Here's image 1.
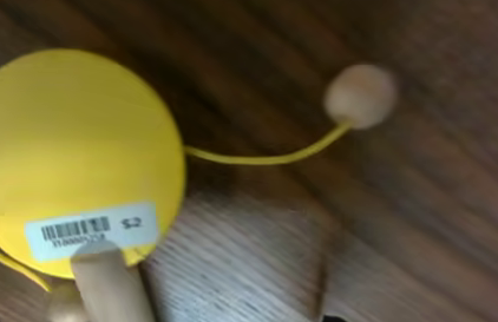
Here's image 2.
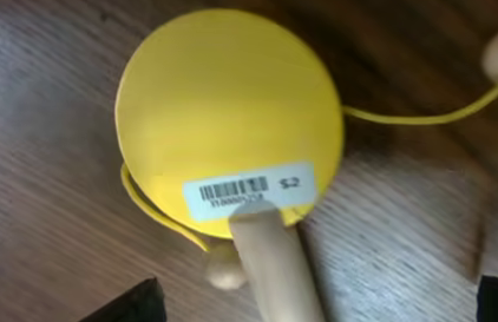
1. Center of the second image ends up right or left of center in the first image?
left
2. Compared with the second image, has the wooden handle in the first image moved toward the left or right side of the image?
left
